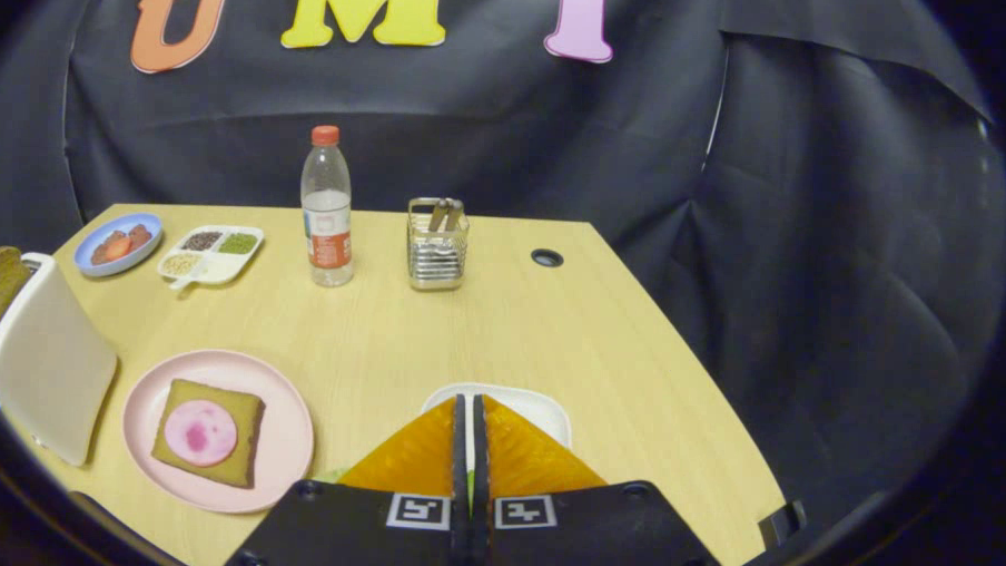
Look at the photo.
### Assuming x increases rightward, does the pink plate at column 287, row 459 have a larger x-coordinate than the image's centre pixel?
No

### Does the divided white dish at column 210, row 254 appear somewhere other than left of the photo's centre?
No

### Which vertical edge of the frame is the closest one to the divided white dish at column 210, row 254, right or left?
Left

